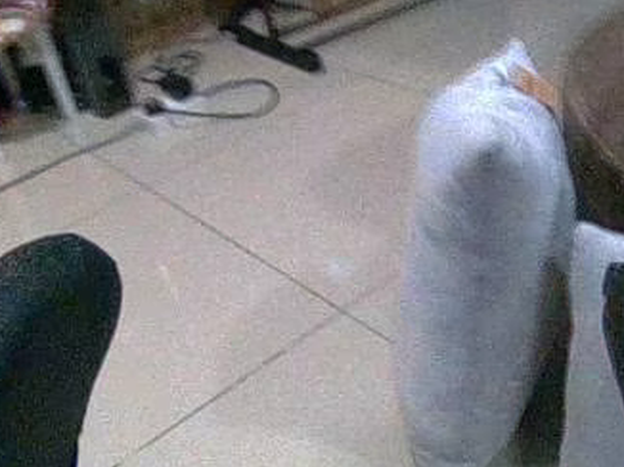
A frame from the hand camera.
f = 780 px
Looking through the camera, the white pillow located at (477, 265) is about 0.665 meters away.
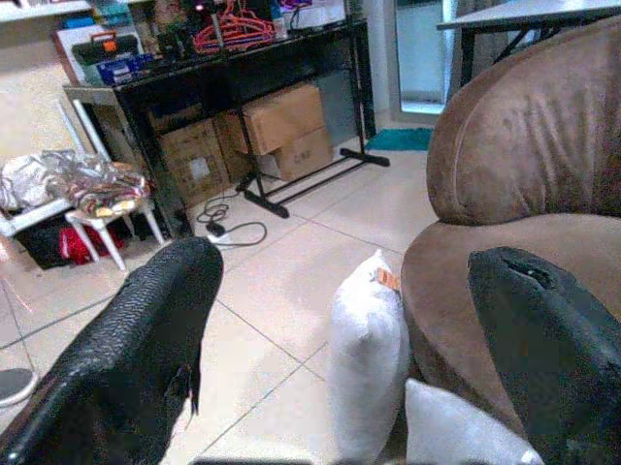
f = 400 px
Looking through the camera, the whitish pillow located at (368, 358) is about 0.660 meters away.
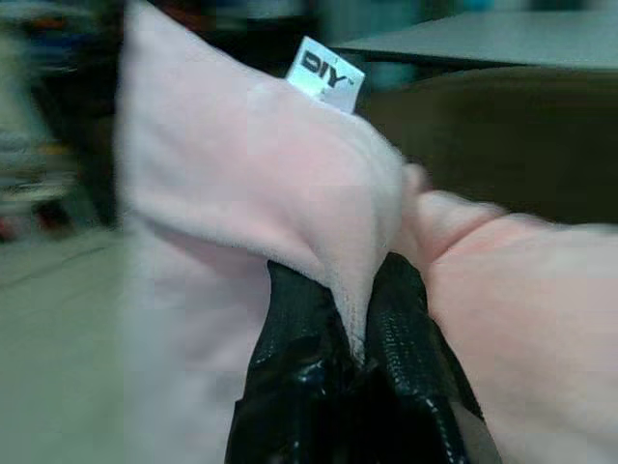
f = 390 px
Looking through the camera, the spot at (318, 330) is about 0.062 meters away.
